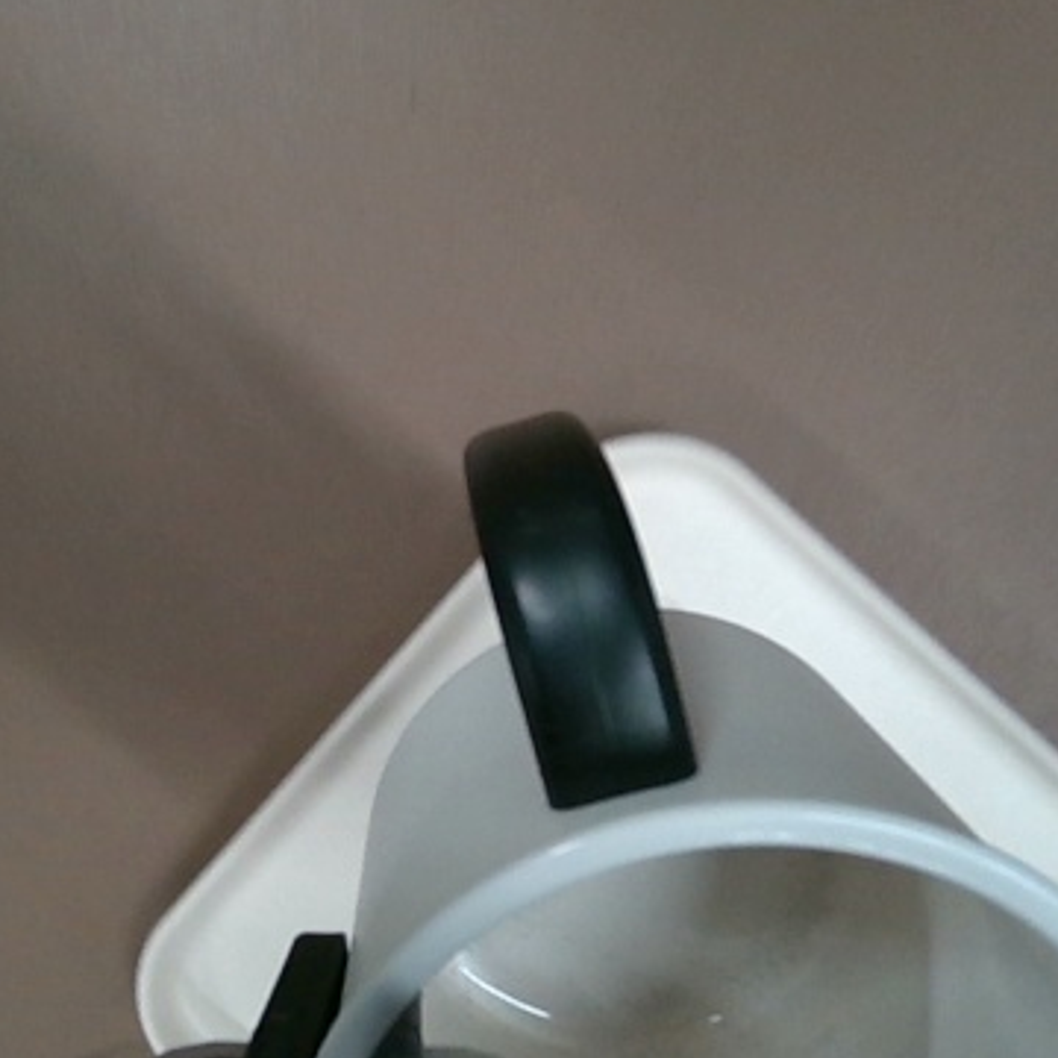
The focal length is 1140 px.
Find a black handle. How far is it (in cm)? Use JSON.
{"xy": [577, 606], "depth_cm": 11.2}
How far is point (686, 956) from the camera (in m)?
0.20
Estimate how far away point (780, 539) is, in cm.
28.7
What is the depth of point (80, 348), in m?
0.29
